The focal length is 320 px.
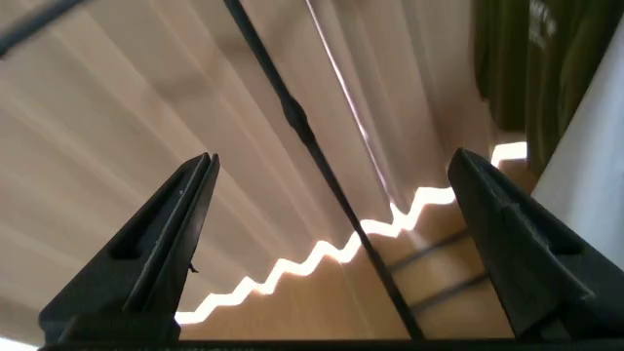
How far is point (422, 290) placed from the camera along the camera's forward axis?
1102 mm

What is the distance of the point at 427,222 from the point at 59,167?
3.950 feet

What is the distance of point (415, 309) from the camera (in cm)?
107.3

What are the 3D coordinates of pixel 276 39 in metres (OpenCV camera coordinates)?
(-0.077, -0.329, 0.766)

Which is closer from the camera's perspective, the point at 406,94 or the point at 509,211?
the point at 509,211

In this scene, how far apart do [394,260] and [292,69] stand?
799 millimetres

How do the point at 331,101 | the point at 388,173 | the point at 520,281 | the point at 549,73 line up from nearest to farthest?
the point at 520,281
the point at 549,73
the point at 331,101
the point at 388,173

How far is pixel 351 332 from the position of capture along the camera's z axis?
1.13 meters

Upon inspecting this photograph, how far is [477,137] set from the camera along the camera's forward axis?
3.682ft

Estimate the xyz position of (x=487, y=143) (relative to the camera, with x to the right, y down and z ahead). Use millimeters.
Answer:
(653, -117, 1153)

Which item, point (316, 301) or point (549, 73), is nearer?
point (549, 73)

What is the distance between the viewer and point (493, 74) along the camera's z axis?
83.8 cm

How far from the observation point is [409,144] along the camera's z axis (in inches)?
42.11

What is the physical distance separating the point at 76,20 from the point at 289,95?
45.5 centimetres

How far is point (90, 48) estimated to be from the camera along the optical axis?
654mm

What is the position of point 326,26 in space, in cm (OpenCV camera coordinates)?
(4.1, -34.3, 73.0)

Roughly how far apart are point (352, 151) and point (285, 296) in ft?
2.27

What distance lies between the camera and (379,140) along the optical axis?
1001 millimetres

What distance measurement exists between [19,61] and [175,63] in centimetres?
29.5

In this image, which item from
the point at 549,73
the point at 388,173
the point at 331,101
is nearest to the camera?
the point at 549,73

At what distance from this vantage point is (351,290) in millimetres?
1220

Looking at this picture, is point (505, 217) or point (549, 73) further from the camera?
point (549, 73)

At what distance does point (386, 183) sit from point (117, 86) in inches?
33.85
